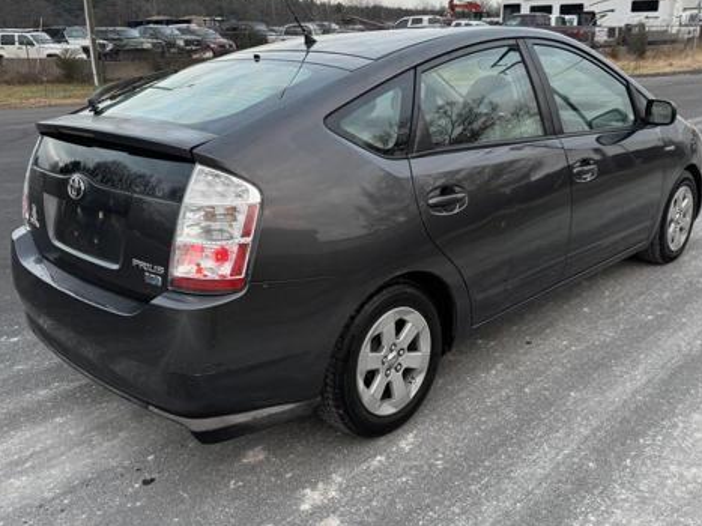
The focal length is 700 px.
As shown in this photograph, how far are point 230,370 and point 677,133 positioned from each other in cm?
368

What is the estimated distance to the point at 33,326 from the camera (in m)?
3.23

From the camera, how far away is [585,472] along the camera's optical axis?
9.13ft

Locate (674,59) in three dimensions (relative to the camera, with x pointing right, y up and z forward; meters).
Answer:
(13.79, 8.69, 29.79)

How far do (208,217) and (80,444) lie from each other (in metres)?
1.32

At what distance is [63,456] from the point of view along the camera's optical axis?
2969 mm

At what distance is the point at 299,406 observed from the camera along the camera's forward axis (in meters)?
2.73

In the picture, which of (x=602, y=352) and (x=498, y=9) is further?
(x=498, y=9)

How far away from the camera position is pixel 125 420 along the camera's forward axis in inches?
128

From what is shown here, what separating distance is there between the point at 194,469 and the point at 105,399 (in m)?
0.79

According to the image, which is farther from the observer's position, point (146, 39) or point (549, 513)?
point (146, 39)

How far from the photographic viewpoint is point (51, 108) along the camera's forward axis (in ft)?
60.5

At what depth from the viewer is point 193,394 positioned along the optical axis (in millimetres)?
2487

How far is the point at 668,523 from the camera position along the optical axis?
2.48 meters

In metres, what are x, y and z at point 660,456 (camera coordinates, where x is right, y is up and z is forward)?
(1.27, -0.79, 2.87)

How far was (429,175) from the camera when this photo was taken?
2963mm

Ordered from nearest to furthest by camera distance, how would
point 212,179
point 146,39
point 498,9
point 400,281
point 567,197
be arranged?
point 212,179, point 400,281, point 567,197, point 146,39, point 498,9

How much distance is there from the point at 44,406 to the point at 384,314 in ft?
5.67

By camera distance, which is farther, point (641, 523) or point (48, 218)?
point (48, 218)

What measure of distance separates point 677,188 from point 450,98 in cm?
246

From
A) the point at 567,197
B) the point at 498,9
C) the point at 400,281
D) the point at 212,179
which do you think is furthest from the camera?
the point at 498,9

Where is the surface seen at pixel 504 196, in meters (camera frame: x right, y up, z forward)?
(0.72, 0.31, 3.30)

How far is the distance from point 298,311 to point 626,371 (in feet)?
6.25
